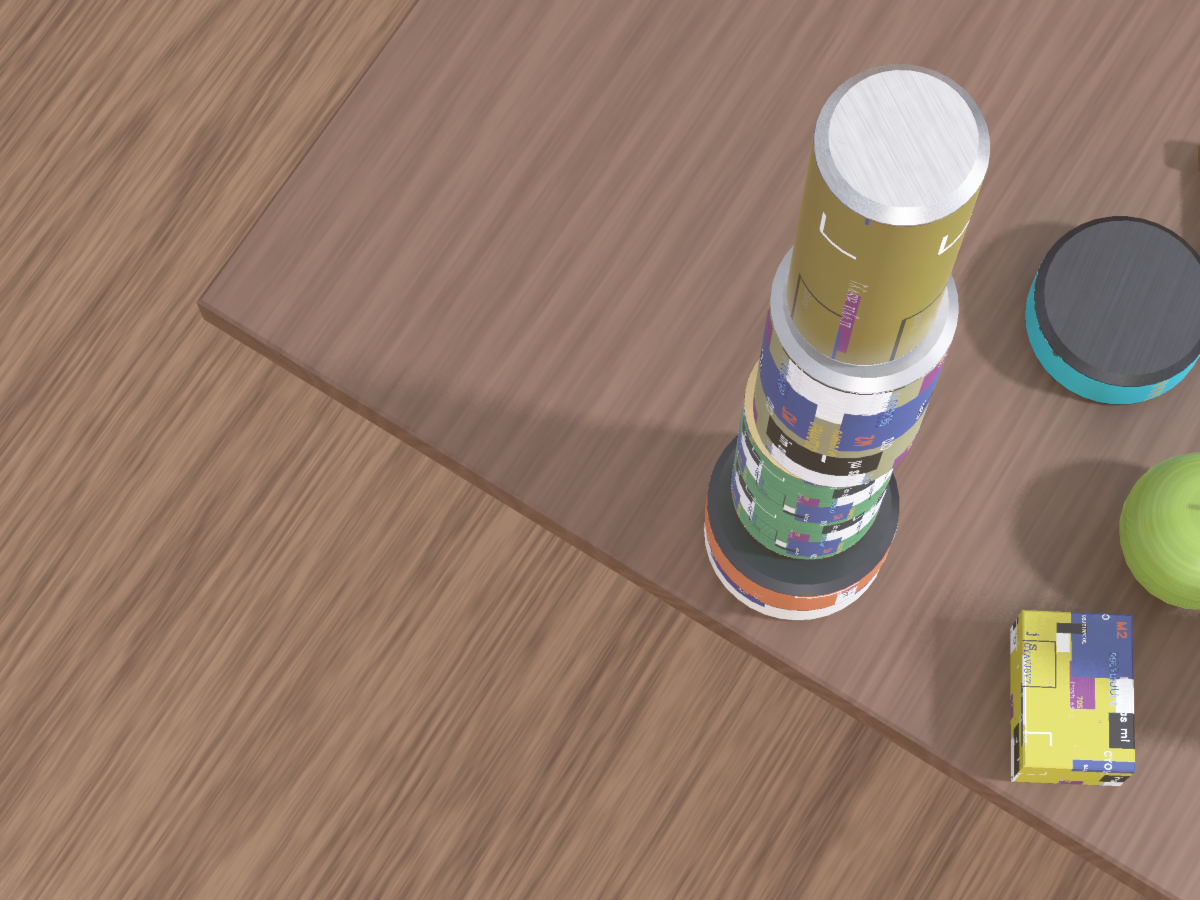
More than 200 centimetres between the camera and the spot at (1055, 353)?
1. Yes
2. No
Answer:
2
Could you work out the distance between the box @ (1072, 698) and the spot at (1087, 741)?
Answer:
2.0 centimetres.
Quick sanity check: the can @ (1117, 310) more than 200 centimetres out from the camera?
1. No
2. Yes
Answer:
1
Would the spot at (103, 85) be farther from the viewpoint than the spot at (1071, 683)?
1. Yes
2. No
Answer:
1
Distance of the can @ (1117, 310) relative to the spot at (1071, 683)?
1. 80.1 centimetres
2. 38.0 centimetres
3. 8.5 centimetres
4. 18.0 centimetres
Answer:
4
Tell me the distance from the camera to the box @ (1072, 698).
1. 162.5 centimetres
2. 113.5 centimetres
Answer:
2
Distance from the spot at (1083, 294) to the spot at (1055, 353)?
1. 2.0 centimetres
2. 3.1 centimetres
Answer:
2
